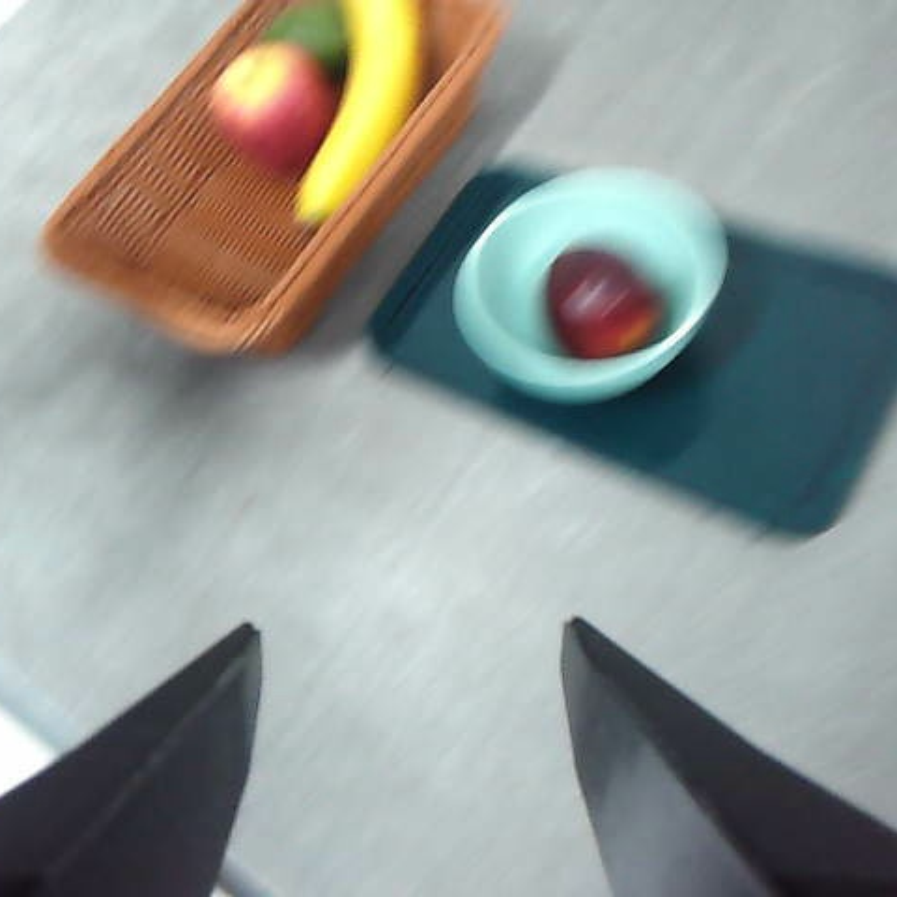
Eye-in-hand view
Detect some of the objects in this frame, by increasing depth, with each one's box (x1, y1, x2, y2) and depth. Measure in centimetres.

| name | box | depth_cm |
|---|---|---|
| dark red apple | [546, 249, 663, 359] | 40.6 |
| light green bowl | [454, 168, 727, 404] | 41.9 |
| yellow banana | [297, 0, 422, 224] | 51.4 |
| red yellow apple | [209, 43, 338, 176] | 51.9 |
| brown wicker basket | [43, 0, 506, 353] | 55.8 |

